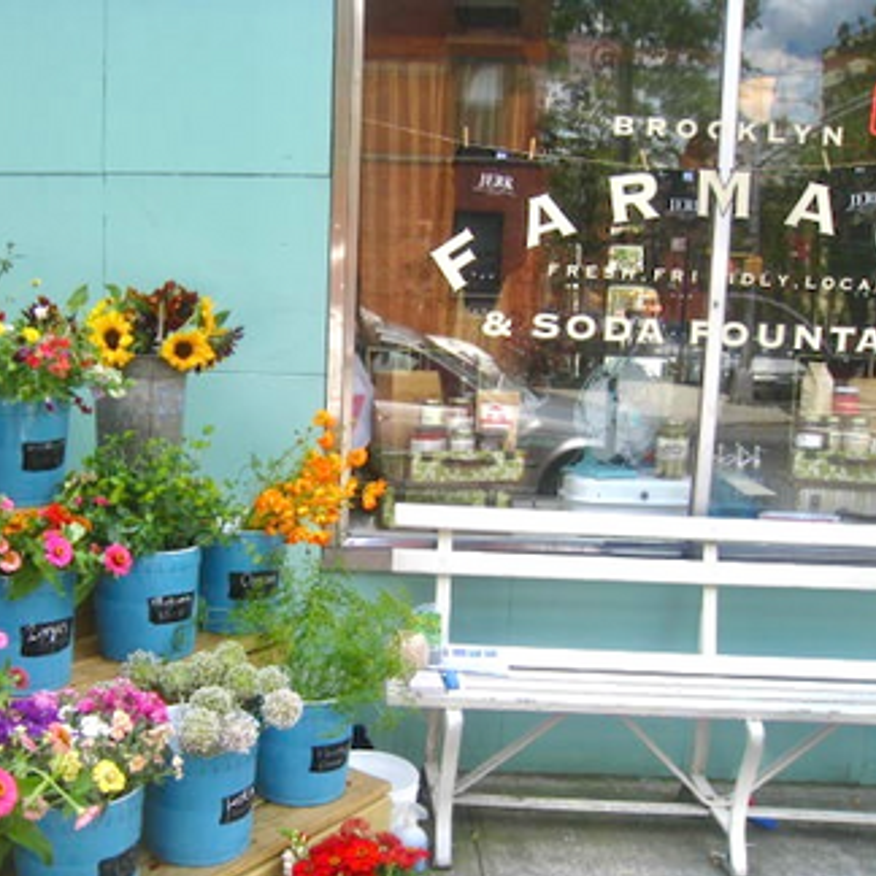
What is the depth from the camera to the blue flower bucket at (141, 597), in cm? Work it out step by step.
Edges: (163, 551), (163, 658)
Physical size parallel to the image plane ≈ 25.8 cm
Size in the image = 658 - 551 = 107 px
Focal length ≈ 1100 px
Distance = focal length × physical size / size in the image = 1100 × 25.8 / 107 = 265.2 cm
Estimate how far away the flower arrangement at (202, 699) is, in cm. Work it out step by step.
Edges: (121, 665), (304, 709)
Physical size parallel to the image plane ≈ 40.8 cm
Size in the image = √((304 - 121)² + (709 - 665)²) = 188 px
Distance = focal length × physical size / size in the image = 1100 × 40.8 / 188 = 238.7 cm
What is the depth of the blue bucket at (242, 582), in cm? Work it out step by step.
Edges: (239, 530), (239, 632)
Physical size parallel to the image plane ≈ 26.8 cm
Size in the image = 632 - 530 = 102 px
Distance = focal length × physical size / size in the image = 1100 × 26.8 / 102 = 289.0 cm
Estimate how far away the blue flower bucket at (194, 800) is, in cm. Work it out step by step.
Edges: (200, 756), (200, 867)
Physical size parallel to the image plane ≈ 23.4 cm
Size in the image = 867 - 756 = 111 px
Distance = focal length × physical size / size in the image = 1100 × 23.4 / 111 = 231.9 cm
